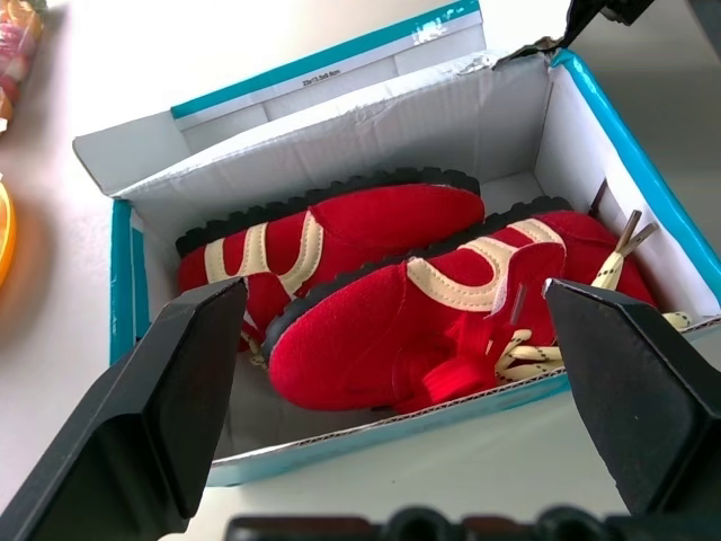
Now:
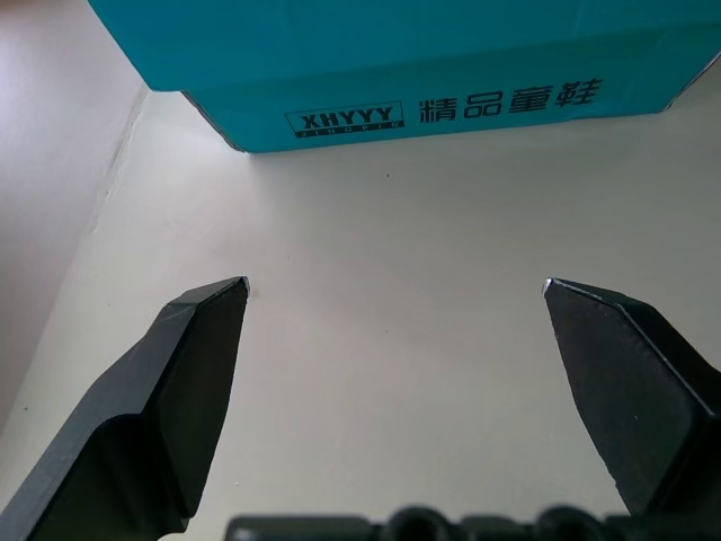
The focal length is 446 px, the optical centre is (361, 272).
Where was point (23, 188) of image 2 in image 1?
out of view
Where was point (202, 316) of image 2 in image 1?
on the gripper
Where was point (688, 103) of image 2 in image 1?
hidden
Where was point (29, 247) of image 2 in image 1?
out of view
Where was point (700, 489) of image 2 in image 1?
on the gripper
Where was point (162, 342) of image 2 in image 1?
on the gripper
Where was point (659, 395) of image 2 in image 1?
on the gripper
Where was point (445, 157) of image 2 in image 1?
[443, 452]
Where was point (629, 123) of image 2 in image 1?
hidden
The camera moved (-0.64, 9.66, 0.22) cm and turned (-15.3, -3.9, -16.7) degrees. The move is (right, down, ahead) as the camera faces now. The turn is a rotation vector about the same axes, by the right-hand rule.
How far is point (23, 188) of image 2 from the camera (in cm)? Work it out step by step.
Same point in image 1: out of view, so can't triangulate
Depth by eye ≈ 27.1 cm
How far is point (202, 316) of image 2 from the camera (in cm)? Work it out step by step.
Same point in image 1: it moves with the camera, so can't triangulate
Depth by eye ≈ 7.6 cm
